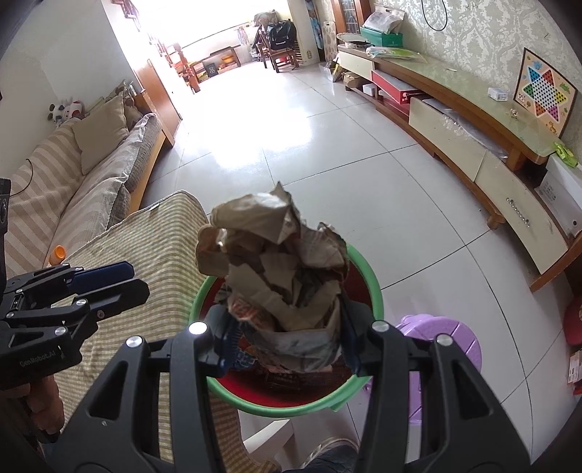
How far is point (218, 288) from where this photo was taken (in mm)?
311

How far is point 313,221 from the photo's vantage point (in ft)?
2.866

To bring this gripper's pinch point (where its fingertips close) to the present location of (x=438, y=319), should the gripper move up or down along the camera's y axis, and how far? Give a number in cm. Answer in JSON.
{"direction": "down", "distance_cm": 15.2}

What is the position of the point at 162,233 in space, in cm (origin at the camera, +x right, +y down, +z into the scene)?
(-22.6, 0.9, 35.3)

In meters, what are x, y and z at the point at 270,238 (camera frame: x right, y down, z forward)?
(-0.006, 0.003, 0.073)

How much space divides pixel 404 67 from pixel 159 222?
1.166 meters

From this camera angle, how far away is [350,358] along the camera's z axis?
0.070 metres

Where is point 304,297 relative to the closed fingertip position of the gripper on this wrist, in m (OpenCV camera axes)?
(0.004, -0.012, -0.052)

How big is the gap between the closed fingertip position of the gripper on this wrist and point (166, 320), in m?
0.224

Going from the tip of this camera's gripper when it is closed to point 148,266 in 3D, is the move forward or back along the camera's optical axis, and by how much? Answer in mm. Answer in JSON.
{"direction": "forward", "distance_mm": 186}

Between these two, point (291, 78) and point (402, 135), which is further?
point (291, 78)

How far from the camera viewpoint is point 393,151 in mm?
1011

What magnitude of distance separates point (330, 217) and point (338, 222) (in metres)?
0.039

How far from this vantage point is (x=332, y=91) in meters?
1.627

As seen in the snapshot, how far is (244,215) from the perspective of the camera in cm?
7.4

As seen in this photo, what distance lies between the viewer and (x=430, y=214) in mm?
758

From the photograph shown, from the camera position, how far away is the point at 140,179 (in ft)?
3.615

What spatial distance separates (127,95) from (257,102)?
1.163 metres

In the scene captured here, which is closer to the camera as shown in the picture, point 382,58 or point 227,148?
point 382,58

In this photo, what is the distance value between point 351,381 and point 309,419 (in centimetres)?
48.5

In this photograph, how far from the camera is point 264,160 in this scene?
1.198 m

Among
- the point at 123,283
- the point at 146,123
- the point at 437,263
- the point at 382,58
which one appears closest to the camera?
the point at 123,283

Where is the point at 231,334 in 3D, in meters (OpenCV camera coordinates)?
(-0.024, 0.043, 0.082)

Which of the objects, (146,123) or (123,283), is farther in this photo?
(146,123)

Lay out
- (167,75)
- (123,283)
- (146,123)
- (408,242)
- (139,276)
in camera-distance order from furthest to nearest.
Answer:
1. (167,75)
2. (146,123)
3. (408,242)
4. (139,276)
5. (123,283)

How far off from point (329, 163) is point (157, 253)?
0.915 metres

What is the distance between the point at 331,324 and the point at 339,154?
3.670 ft
